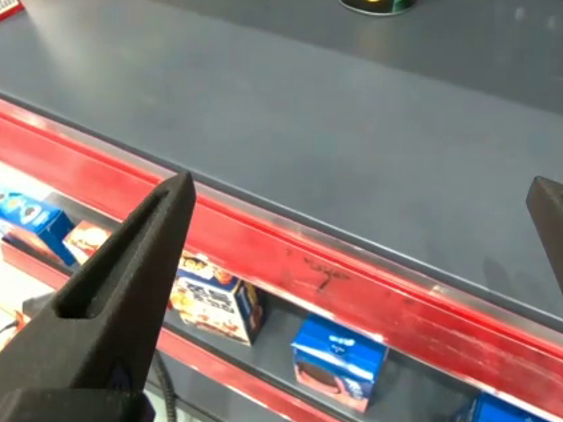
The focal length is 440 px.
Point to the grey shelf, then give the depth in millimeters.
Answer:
[442, 149], 228 millimeters

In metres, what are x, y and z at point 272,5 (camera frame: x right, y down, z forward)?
(-0.006, -0.152, 0.323)

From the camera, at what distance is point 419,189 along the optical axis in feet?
0.705

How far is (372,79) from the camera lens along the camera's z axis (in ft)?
0.871

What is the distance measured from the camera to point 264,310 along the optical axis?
54.5 cm

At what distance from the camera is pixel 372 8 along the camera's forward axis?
0.311 m

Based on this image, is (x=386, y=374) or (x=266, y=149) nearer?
(x=266, y=149)

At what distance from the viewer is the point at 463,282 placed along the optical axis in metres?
0.185

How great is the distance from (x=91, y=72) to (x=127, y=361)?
0.249 meters

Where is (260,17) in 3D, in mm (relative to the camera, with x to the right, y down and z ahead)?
(-15, -138, 314)

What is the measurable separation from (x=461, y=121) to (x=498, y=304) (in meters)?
0.108

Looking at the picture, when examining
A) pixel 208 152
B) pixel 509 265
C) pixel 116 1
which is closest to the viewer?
pixel 509 265

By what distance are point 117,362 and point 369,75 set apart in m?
0.233

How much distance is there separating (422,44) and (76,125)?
0.218 m

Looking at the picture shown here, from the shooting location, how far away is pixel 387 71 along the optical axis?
0.269 m

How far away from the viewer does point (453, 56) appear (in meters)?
0.270

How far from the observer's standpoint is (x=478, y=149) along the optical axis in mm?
226

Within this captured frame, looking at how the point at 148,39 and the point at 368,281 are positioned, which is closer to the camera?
the point at 368,281
